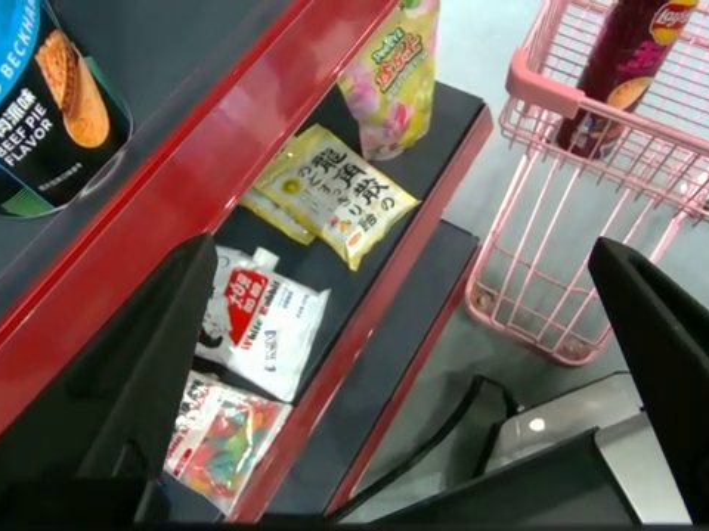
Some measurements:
(1) Does the camera see the spot at pixel x=154, y=132 from a shorter distance than the spot at pixel x=702, y=250?
a) Yes
b) No
Solution: a
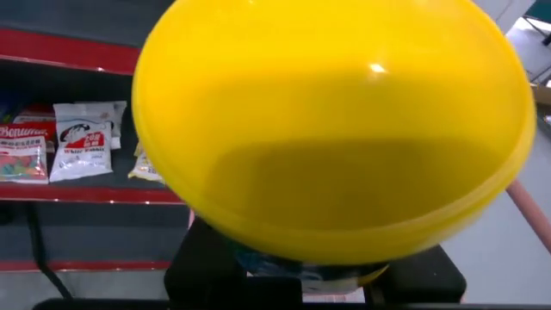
(2) Does the camera see the spot at pixel x=149, y=221 from a shorter distance than the spot at pixel x=135, y=170?
a) No
b) Yes
Solution: a
